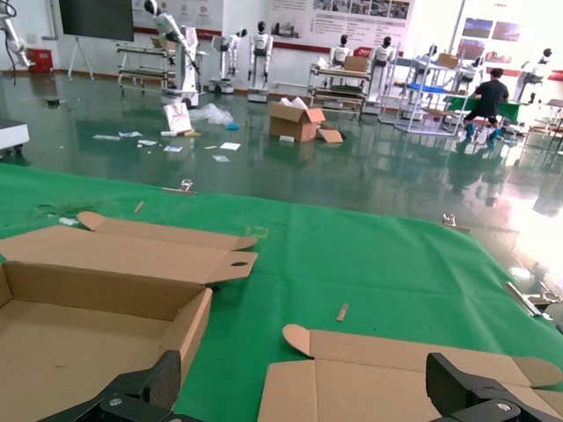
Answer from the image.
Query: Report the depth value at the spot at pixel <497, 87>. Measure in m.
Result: It's 5.07 m away.
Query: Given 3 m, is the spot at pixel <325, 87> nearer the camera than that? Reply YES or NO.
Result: NO
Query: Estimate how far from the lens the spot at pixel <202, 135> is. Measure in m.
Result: Somewhere near 3.86 m.
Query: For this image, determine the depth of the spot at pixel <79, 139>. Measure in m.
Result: About 3.31 m.
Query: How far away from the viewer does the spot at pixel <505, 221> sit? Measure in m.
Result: 2.92 m.
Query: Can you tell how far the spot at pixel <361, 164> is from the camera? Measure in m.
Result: Looks like 3.68 m.
